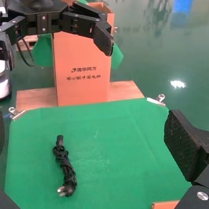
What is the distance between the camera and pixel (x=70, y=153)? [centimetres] 78.0 cm
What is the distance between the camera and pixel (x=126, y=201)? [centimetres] 64.8 cm
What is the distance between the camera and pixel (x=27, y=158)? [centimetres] 75.2 cm
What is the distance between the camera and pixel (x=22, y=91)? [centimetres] 233.5 cm
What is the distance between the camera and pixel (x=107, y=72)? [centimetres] 190.9 cm
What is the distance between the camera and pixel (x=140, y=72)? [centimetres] 255.3 cm
